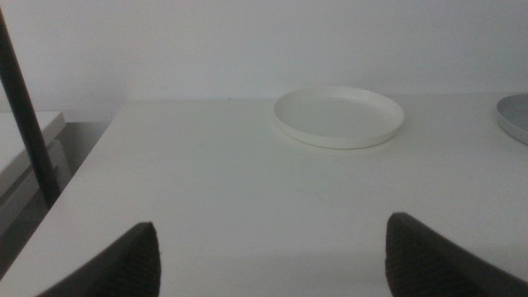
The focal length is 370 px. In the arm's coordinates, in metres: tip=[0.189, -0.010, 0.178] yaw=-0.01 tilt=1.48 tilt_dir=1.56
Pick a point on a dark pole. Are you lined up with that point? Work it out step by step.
Dark pole: pixel (11, 77)
Going straight down, the gripper lands: below the picture
Offset right in the picture ~ -0.256 m
Offset up in the picture ~ 0.281 m
Picture right, in the arm's axes = (cos(yaw), sin(yaw)) = (cos(-0.01), sin(-0.01)) = (1.000, -0.010)
Picture up, in the arm's axes = (-sin(yaw), cos(yaw)) = (0.010, 1.000)
Move = offset right * picture right + offset up * picture up = -0.256 * (1.000, -0.010) + 0.281 * (0.010, 1.000) = (-0.253, 0.284) m
Target = tip + move = (0.189, -0.010) + (-0.253, 0.284) = (-0.064, 0.274) m
Distance to move = sqrt((-0.253)**2 + 0.284**2) = 0.380 m
Lined up (within 0.02 m)? 0.380 >= 0.02, so no
